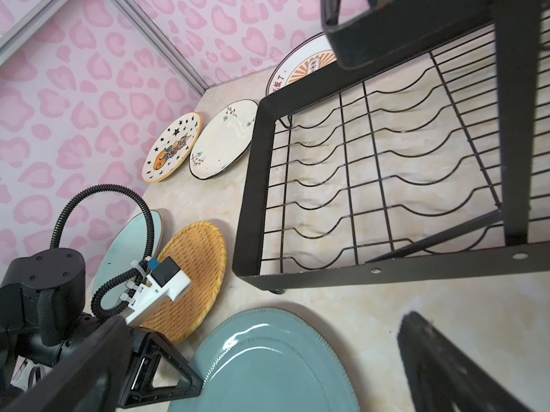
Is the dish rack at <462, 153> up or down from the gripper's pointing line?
down

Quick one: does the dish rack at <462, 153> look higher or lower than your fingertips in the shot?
higher

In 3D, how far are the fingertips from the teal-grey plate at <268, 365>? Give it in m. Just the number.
0.248

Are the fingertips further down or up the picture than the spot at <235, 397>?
up

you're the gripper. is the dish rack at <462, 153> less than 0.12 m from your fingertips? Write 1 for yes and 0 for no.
0

